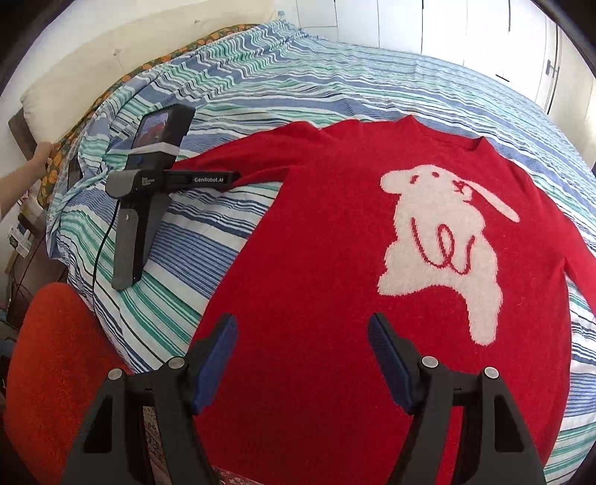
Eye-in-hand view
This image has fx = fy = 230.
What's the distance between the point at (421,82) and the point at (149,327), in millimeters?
824 millimeters

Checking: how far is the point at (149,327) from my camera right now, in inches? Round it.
7 inches

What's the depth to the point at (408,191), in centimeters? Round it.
22 centimeters

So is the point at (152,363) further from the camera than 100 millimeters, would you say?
yes

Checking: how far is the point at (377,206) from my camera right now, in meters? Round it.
0.21 meters

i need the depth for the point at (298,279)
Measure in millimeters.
177 millimeters

